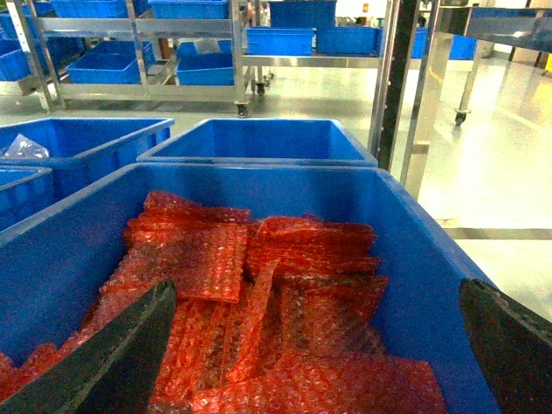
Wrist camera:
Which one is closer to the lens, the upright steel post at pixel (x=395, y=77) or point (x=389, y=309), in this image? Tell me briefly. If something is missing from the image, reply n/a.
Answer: Point (x=389, y=309), it seems.
